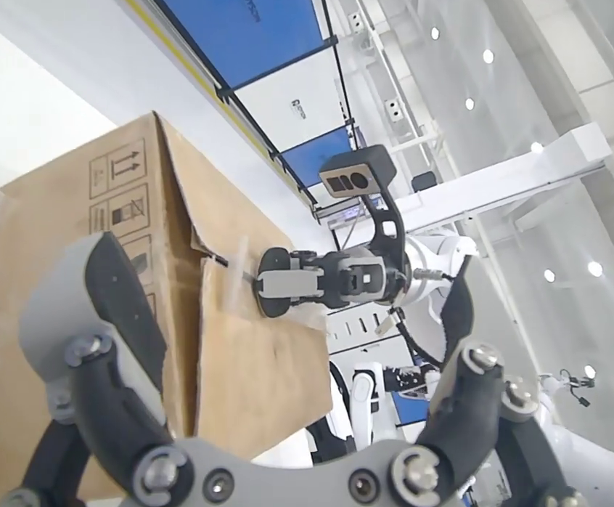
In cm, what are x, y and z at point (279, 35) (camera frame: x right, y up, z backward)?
(-21.8, 171.7, -263.7)

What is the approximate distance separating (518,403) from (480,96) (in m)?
6.972

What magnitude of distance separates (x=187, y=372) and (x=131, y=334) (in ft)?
0.349

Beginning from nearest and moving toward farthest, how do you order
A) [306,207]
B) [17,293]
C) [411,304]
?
[17,293] → [411,304] → [306,207]

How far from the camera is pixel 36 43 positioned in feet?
3.763

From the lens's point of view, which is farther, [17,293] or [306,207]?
[306,207]

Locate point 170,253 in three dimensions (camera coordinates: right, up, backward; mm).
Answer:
(-82, 0, -205)

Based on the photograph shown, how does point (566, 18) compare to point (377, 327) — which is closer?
point (377, 327)

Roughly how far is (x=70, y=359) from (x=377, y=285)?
10.69 inches

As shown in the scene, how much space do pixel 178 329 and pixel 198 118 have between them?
2.560m

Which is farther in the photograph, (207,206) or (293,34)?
(293,34)

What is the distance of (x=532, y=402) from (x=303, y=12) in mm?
3058

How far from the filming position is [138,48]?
186.6 cm

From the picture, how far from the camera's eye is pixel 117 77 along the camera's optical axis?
1590 mm

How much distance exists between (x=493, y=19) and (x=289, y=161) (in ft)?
13.379

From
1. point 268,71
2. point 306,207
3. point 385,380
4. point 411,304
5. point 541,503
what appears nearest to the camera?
point 541,503

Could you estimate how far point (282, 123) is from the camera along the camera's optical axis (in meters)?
3.703

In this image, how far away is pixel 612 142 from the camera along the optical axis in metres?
4.687

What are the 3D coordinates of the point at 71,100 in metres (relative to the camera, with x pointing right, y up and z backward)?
(-0.277, 0.180, -0.382)

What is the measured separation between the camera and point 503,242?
6.533m

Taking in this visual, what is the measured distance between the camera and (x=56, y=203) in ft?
0.771

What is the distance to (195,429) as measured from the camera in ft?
0.578

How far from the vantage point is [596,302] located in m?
5.527
